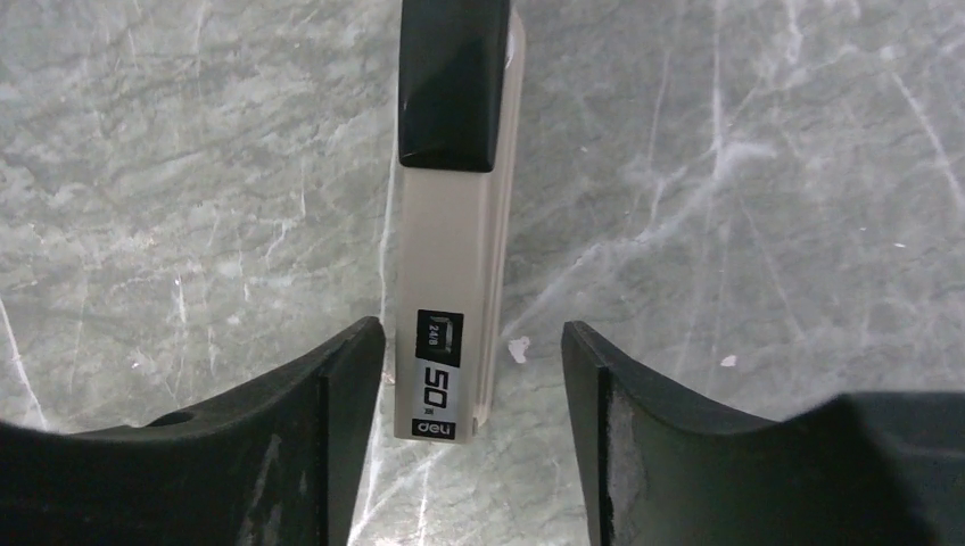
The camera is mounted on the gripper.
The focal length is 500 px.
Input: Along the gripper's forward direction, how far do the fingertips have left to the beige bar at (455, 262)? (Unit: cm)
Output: 0.7 cm
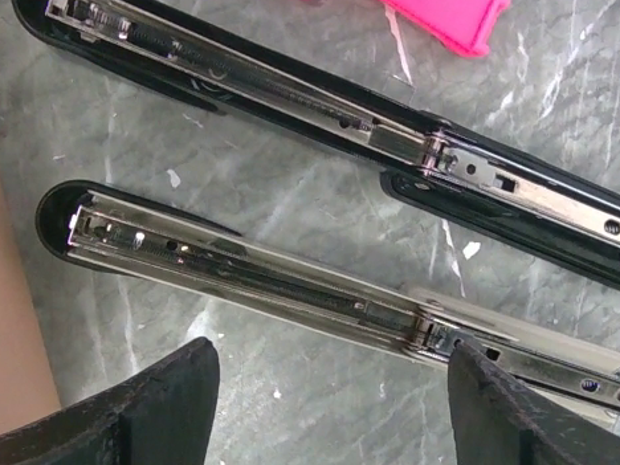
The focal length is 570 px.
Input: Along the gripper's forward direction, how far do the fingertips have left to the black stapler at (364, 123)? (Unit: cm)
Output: 9.3 cm
